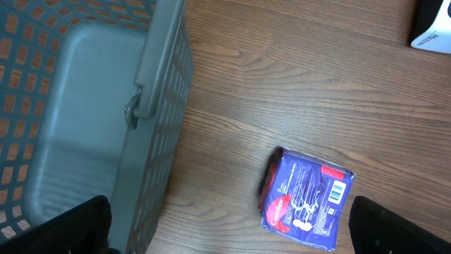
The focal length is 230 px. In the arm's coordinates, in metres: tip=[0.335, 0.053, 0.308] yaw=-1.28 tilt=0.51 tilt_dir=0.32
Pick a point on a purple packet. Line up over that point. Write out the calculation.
Purple packet: at (307, 184)
Where the gripper would land: (227, 155)
Offset right in the picture ~ 0.122 m
Offset up in the picture ~ -0.039 m
Picture right, in the arm's axes = (cos(yaw), sin(yaw)) = (cos(-1.28), sin(-1.28)) = (0.287, -0.958)
Picture up, in the arm's axes = (-sin(yaw), cos(yaw)) = (0.958, 0.287)
Move = offset right * picture right + offset up * picture up = 0.122 * (0.287, -0.958) + (-0.039) * (0.958, 0.287) = (-0.002, -0.128) m
Target = tip + move = (0.335, 0.053) + (-0.002, -0.128) = (0.333, -0.075) m
Length of the move = sqrt((-0.002)**2 + (-0.128)**2) = 0.128 m
Lined up before moving (within 0.02 m)? 0.128 >= 0.02, so no
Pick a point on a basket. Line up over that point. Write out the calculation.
Basket: at (87, 147)
Where the gripper would land: (227, 155)
Offset right in the picture ~ -0.257 m
Offset up in the picture ~ 0.010 m
Picture right, in the arm's axes = (cos(yaw), sin(yaw)) = (cos(-1.28), sin(-1.28)) = (0.287, -0.958)
Picture up, in the arm's axes = (-sin(yaw), cos(yaw)) = (0.958, 0.287)
Move = offset right * picture right + offset up * picture up = -0.257 * (0.287, -0.958) + 0.010 * (0.958, 0.287) = (-0.064, 0.249) m
Target = tip + move = (0.335, 0.053) + (-0.064, 0.249) = (0.271, 0.302) m
Length of the move = sqrt((-0.064)**2 + 0.249**2) = 0.257 m
Lined up before moving (within 0.02 m)? 0.257 >= 0.02, so no
